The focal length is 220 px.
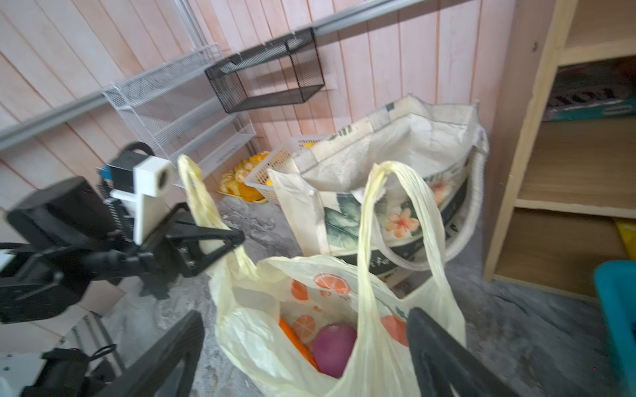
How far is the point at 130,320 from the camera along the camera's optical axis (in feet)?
1.858

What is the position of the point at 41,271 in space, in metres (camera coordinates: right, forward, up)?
(-0.280, 0.238, -0.077)

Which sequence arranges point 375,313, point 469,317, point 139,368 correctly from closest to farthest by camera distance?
point 139,368
point 375,313
point 469,317

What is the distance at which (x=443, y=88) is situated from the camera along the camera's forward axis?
505 mm

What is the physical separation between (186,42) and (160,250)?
0.784 m

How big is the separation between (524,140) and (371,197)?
0.580 ft

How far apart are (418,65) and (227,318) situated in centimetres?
58.9

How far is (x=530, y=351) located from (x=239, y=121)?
2.941 feet

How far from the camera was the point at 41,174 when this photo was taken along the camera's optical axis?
0.542 m

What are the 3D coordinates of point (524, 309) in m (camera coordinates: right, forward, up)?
(0.324, 0.324, -0.157)

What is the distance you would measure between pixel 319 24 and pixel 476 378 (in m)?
0.622

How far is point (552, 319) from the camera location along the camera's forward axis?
307mm

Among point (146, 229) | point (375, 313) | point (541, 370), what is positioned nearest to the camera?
point (375, 313)

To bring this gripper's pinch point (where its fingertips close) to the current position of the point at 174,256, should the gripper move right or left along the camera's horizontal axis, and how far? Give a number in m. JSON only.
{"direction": "left", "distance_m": 0.146}

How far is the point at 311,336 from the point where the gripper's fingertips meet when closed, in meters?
0.344

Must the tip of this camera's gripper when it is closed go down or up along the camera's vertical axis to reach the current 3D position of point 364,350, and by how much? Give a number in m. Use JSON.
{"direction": "down", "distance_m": 0.053}

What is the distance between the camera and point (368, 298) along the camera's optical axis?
0.159m

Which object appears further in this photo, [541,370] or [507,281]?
[507,281]

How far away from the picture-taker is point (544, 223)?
0.381m

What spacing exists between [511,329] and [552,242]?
0.156 meters

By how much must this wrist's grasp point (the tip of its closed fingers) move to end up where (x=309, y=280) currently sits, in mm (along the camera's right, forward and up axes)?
(10, 199, -55)

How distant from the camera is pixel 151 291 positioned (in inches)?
9.63

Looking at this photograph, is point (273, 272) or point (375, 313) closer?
point (375, 313)

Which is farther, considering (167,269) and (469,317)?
(469,317)

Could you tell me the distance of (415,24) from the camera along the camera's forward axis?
466mm

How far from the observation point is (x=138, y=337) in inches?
20.41

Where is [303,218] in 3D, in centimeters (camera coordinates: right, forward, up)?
(0.1, 38.2, -3.8)
